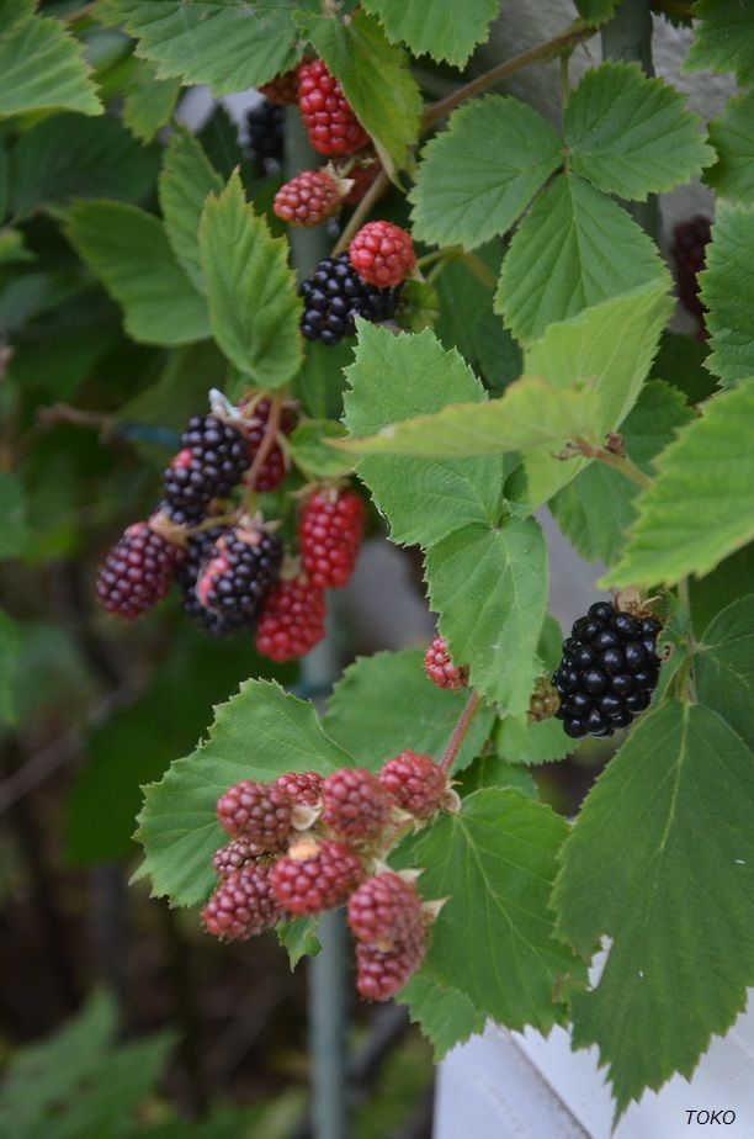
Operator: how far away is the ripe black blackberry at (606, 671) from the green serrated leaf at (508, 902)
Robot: 4.6 centimeters.
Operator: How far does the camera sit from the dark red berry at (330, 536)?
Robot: 38.9 centimeters.
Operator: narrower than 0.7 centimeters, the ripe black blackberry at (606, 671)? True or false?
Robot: False.
